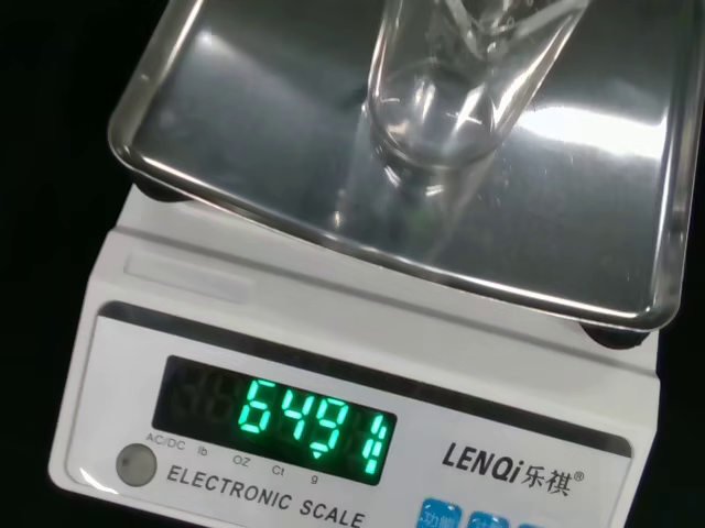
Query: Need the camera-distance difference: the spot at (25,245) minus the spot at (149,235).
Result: About 4.2 cm
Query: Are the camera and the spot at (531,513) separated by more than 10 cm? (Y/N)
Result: Y
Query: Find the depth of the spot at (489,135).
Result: About 23.2 cm
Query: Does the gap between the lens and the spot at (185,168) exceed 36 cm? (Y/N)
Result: N
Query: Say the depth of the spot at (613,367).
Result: About 22.9 cm
